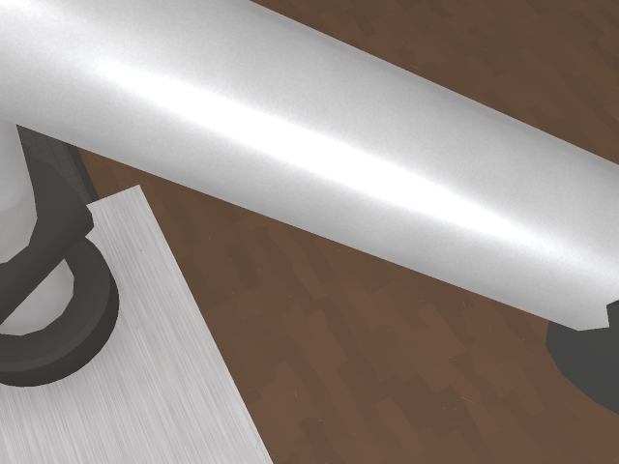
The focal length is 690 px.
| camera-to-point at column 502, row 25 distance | 174 cm |
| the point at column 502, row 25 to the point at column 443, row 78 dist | 25 cm |
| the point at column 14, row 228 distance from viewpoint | 34 cm |
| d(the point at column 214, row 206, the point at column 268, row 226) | 12 cm |
